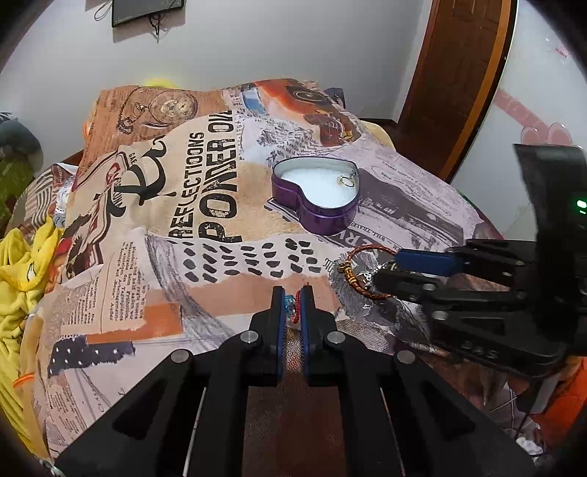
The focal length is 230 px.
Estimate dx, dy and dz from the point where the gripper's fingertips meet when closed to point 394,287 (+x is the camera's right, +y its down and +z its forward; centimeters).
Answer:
(7.2, 0.2, 1.8)

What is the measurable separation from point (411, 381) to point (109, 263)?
195 millimetres

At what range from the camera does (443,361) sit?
0.415 ft

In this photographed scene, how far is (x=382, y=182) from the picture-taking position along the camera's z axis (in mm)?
288

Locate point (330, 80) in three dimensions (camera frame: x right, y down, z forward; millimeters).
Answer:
(268, -1159, 1380)

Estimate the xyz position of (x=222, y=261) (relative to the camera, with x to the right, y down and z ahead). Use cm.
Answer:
(-5.9, 2.1, 17.8)

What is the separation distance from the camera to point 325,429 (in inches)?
3.59

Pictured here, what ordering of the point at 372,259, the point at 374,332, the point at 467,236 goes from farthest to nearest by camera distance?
the point at 467,236 > the point at 372,259 > the point at 374,332

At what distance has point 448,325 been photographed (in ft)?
0.272

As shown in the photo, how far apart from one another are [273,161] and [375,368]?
269 millimetres

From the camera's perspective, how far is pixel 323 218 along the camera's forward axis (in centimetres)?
21.1

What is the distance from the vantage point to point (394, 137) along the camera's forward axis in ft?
6.015

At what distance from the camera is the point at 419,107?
5.173ft

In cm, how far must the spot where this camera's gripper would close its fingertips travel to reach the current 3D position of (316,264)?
7.2

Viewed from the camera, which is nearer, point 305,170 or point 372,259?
point 372,259

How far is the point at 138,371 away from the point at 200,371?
0.244 feet

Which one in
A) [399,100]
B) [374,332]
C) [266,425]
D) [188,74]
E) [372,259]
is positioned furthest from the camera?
[399,100]

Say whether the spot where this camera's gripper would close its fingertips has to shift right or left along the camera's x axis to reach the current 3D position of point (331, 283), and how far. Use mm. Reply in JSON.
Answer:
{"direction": "right", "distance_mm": 32}

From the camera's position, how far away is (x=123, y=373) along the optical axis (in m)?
0.088

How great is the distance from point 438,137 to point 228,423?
7.027 feet

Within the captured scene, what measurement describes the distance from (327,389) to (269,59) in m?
1.559

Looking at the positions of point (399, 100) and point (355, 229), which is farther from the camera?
point (399, 100)

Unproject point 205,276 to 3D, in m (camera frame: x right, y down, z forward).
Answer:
(-0.066, 0.030, 0.158)

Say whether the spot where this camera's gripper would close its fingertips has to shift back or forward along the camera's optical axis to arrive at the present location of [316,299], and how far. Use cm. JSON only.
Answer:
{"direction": "forward", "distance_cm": 4.3}

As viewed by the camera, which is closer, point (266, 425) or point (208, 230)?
point (266, 425)

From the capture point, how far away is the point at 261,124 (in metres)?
0.335

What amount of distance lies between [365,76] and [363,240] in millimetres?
1867
